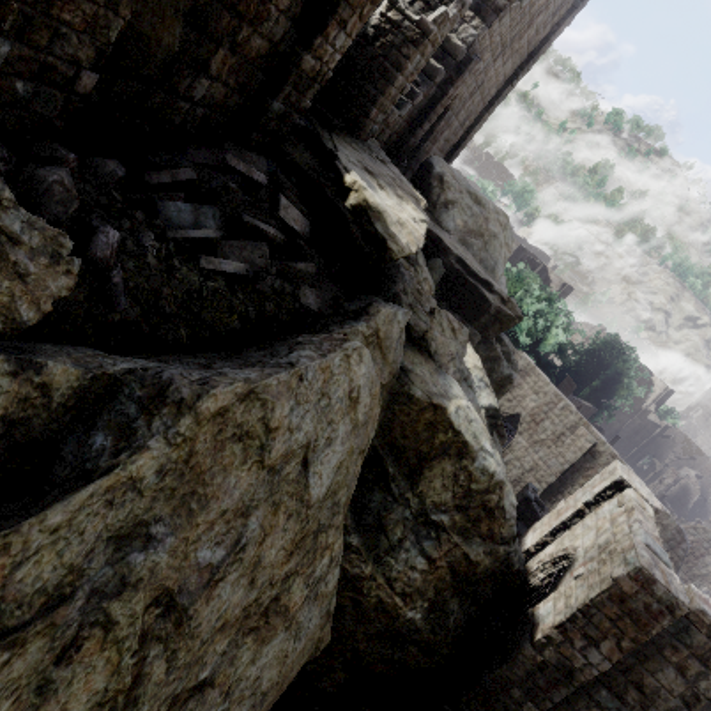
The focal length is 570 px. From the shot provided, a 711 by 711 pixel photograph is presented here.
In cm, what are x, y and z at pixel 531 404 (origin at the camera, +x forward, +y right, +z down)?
(3603, 1144, 316)

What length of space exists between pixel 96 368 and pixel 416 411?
7.12 m

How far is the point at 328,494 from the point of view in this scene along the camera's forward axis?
27.3ft

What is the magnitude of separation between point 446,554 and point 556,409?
2565cm

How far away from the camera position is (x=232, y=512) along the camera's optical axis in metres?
6.18

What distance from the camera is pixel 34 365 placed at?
15.2 ft

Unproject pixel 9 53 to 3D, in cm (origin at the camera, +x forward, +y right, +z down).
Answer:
(547, -326, -285)

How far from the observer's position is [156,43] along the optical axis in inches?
285

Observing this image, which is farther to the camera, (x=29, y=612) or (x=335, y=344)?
(x=335, y=344)

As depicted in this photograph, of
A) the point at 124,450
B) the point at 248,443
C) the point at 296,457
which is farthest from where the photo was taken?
the point at 296,457

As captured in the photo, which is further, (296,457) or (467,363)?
(467,363)

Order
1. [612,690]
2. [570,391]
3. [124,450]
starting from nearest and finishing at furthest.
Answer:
[124,450], [612,690], [570,391]

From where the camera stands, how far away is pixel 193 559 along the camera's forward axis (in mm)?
5828

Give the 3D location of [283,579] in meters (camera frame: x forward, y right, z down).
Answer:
(7.92, -0.96, 3.09)

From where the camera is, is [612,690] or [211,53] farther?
[612,690]

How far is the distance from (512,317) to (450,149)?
36.8 ft

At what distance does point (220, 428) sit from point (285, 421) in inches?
38.0

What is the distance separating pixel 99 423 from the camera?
16.5 ft

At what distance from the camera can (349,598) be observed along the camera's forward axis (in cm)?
1064

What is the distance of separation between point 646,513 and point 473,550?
556 centimetres

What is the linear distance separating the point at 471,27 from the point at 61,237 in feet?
56.1

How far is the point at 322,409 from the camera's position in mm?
7386

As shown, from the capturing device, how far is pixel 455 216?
66.8ft
